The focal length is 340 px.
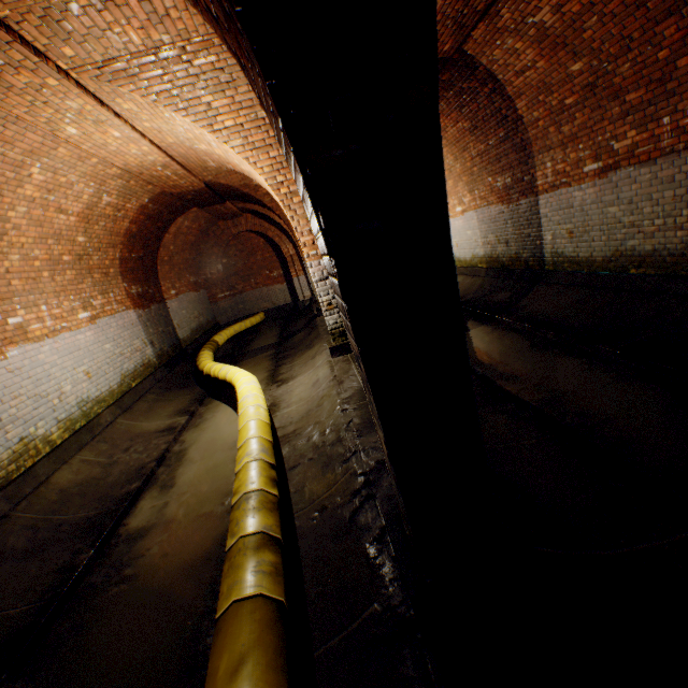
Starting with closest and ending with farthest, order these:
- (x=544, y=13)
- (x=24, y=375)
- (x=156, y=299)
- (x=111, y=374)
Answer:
(x=544, y=13) → (x=24, y=375) → (x=111, y=374) → (x=156, y=299)

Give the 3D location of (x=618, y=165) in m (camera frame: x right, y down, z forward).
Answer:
(4.23, -2.76, 5.30)

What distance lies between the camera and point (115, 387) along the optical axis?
718 cm

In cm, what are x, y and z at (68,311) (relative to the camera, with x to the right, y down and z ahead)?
(-514, -61, 641)

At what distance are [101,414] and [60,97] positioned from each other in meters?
4.99

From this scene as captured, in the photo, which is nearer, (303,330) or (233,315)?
(303,330)

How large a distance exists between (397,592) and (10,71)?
5.38m

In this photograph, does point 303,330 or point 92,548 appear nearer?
point 92,548

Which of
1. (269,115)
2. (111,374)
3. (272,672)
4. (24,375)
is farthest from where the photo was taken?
(111,374)

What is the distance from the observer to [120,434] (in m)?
6.19

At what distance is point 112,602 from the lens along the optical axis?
3072 mm

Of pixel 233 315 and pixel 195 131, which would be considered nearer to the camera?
pixel 195 131

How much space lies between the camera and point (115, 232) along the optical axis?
7922 mm

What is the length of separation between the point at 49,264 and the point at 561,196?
9.46 m

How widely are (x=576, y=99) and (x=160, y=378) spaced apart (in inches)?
405

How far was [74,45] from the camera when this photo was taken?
10.8 feet

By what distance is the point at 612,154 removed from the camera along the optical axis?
5332 millimetres

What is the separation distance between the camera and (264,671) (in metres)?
1.57

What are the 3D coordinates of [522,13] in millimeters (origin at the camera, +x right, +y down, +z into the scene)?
(2417, -4463, 4645)

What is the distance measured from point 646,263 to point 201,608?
23.8ft

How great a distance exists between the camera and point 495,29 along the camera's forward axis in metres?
5.01

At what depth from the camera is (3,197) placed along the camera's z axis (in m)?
4.79

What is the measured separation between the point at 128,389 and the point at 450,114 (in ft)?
30.9
